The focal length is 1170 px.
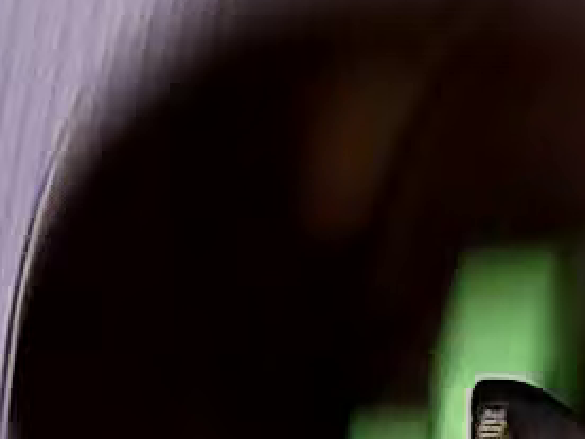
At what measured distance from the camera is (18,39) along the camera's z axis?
10.58 inches

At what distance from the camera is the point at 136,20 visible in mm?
253

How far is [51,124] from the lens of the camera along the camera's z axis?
0.877 ft

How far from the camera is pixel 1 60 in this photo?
0.894 ft

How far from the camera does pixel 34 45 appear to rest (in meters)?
0.267
